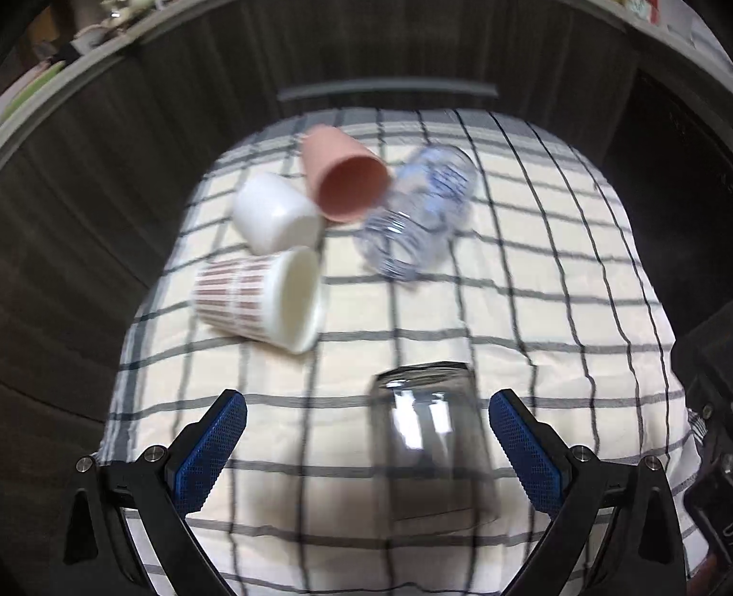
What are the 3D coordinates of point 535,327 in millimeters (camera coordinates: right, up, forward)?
(139, -24, 213)

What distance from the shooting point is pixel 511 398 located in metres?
0.094

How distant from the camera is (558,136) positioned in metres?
0.655

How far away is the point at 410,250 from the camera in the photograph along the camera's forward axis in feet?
0.679

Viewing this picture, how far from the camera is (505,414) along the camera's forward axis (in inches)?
3.59

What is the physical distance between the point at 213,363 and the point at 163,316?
0.303ft

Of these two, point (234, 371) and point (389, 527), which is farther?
point (234, 371)

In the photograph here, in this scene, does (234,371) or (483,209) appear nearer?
(234,371)

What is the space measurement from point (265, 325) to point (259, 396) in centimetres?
6.6

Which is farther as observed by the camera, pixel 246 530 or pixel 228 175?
pixel 228 175

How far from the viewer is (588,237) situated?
25.3 centimetres

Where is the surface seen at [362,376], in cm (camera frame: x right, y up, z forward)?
(-0.3, -5.6, 20.7)

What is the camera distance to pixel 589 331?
0.204 m

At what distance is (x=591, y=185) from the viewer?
0.294 meters

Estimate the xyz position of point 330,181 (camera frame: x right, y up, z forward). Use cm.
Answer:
(-3.4, 11.2, 26.6)

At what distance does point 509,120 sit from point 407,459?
0.493 meters

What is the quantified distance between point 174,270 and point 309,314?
18.2 centimetres

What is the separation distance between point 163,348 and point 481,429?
28.3cm

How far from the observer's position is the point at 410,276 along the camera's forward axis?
235 mm

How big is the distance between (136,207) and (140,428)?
70.6 centimetres

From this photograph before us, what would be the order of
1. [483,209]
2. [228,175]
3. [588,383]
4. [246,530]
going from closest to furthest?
[246,530], [588,383], [483,209], [228,175]

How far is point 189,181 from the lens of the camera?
83.7 centimetres

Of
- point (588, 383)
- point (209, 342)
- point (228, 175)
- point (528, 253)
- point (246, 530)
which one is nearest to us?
point (246, 530)
